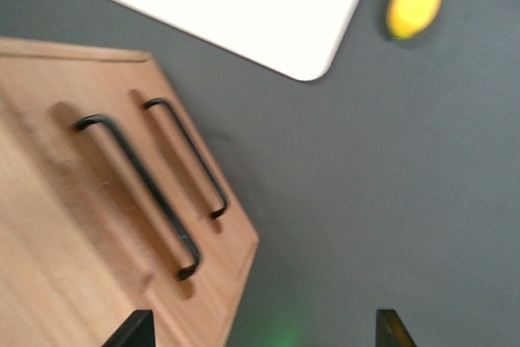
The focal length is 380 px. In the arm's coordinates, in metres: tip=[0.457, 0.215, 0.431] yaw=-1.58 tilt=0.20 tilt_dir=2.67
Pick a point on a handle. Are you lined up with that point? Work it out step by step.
Handle: at (101, 118)
Going straight down, the gripper lands at: (305, 132)
Error right in the picture ≈ -0.161 m
Error up in the picture ≈ 0.061 m
Picture right, in the arm's axes = (cos(yaw), sin(yaw)) = (cos(-1.58), sin(-1.58)) = (-0.009, -1.000)
Picture up, in the arm's axes = (-sin(yaw), cos(yaw)) = (1.000, -0.009)
Move = error right × picture right + error up × picture up = -0.161 × (-0.009, -1.000) + 0.061 × (1.000, -0.009) = (0.062, 0.160) m
New position = tip + move = (0.457, 0.215) + (0.062, 0.160) = (0.519, 0.375) m
Distance to move = √(0.062² + 0.160²) = 0.172 m
Lined up (within 0.02 m)? 0.172 ≥ 0.02, so no
